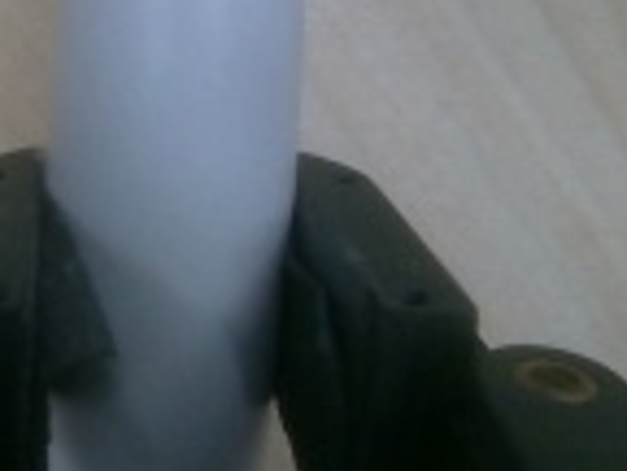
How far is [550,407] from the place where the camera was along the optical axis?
73 mm

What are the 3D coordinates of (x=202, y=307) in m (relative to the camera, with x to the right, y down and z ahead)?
(-0.010, 0.006, 0.085)

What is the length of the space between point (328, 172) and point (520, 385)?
3.2 cm

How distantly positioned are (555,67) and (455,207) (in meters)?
0.03

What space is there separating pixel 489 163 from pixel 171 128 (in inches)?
3.26

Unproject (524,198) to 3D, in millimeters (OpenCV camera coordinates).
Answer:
(30, -6, 156)

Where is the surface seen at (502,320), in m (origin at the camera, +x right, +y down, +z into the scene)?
(0.027, 0.013, 0.157)

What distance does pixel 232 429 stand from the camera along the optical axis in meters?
0.09

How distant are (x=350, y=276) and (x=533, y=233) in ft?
0.27

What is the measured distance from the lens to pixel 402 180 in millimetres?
150

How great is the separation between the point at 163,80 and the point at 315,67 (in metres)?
0.07

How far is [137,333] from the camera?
84 millimetres

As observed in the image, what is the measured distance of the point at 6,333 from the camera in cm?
6.8

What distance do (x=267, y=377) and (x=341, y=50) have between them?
2.66 inches

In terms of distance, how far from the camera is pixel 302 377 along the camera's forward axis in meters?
0.09

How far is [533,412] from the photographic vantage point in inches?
2.84

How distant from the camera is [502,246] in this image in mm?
156

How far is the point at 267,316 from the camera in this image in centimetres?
9.0
